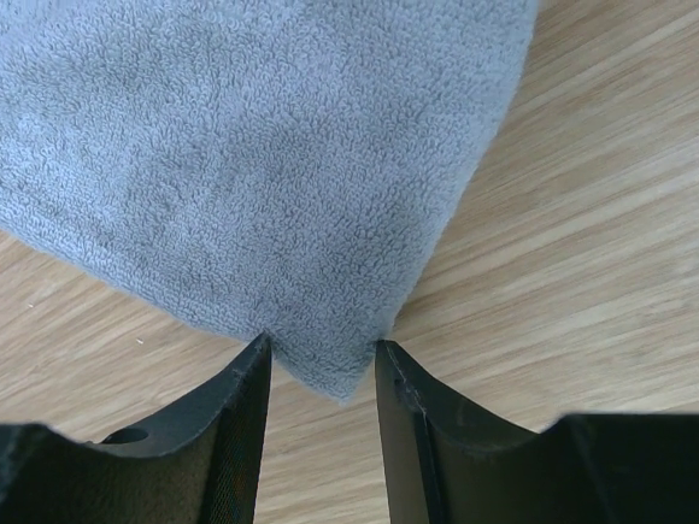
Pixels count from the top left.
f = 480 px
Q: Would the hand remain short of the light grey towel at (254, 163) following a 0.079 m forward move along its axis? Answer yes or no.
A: No
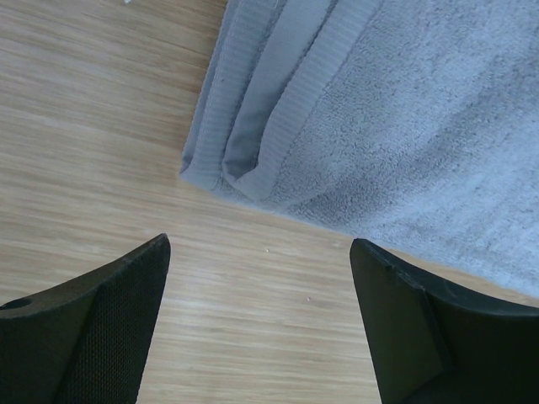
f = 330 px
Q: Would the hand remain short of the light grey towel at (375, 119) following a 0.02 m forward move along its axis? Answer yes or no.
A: Yes
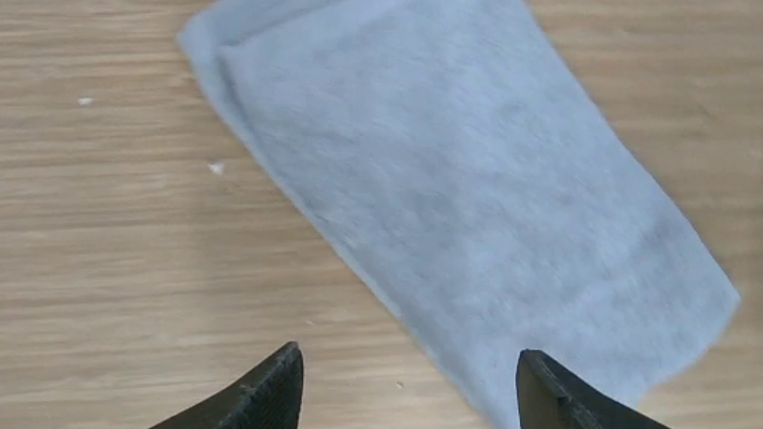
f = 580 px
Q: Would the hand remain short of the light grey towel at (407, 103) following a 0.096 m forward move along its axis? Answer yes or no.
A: Yes
